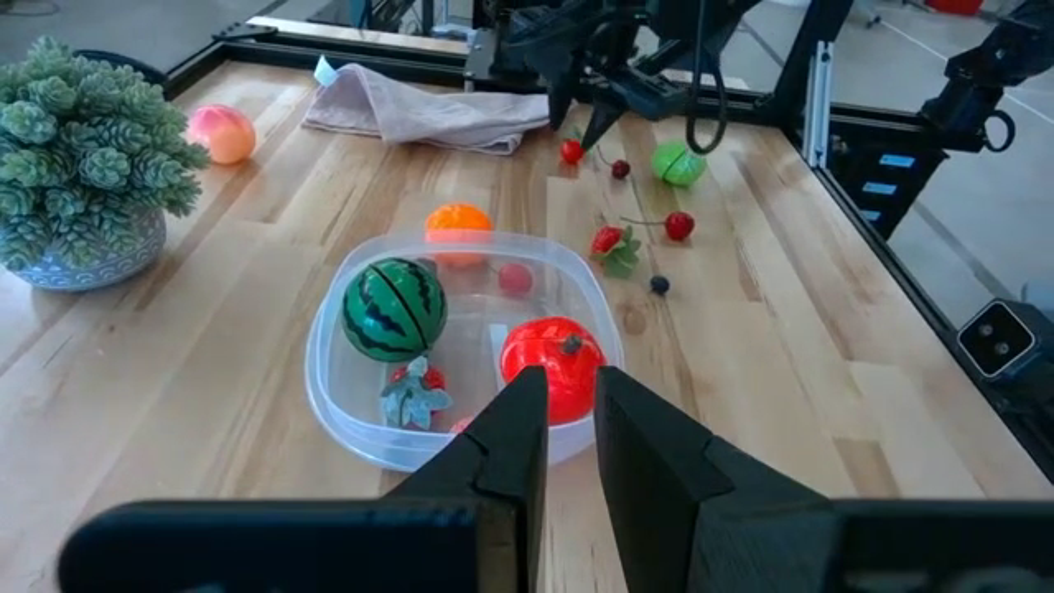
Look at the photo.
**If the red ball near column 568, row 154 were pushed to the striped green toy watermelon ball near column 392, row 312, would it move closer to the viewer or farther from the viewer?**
closer

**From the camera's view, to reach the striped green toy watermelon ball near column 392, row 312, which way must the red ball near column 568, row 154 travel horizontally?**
left

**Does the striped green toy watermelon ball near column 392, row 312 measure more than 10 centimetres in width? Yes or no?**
no

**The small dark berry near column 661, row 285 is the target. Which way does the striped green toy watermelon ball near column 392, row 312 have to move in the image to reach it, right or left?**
right

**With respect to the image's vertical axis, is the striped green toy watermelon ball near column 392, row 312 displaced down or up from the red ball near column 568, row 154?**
down

